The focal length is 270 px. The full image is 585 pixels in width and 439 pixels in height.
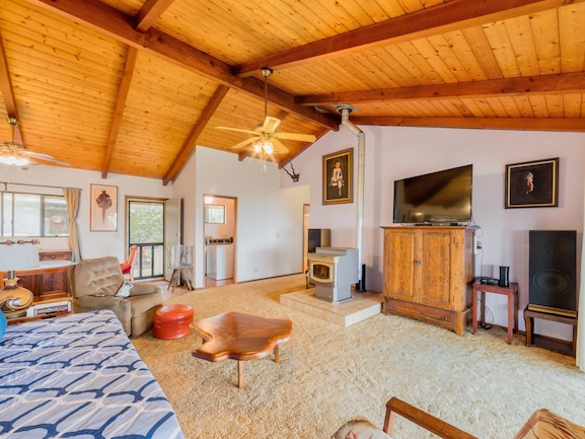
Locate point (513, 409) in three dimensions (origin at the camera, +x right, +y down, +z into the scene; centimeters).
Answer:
(161, 139, 203)

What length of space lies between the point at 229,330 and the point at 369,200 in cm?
350

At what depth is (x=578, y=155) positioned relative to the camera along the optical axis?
302 centimetres

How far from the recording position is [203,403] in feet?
6.60

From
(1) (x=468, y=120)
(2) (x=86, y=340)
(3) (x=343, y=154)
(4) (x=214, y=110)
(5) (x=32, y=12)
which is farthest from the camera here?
(3) (x=343, y=154)

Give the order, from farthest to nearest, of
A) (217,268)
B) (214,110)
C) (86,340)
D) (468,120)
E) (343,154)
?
(217,268) → (343,154) → (214,110) → (468,120) → (86,340)

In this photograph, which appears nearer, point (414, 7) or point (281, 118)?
point (414, 7)

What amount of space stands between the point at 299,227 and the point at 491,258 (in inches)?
179

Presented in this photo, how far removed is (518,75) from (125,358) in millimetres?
3827

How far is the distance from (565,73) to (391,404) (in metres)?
2.92

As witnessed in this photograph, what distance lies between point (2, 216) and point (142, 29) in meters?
4.62

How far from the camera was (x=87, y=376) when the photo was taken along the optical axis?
4.49 ft

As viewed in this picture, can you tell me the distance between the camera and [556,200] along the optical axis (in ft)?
10.3

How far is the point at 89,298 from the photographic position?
2.96m

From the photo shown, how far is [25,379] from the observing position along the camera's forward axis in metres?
1.34

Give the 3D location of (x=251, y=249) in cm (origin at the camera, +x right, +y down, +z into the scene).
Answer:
(-96, 72, 637)

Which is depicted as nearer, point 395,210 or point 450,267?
point 450,267

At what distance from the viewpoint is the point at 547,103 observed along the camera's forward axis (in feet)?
9.28

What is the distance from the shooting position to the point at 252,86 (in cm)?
389

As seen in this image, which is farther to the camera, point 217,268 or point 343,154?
point 217,268

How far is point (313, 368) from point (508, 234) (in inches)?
117

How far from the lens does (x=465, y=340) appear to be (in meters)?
3.23

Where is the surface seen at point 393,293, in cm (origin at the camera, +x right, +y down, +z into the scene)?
(146, 107, 395)
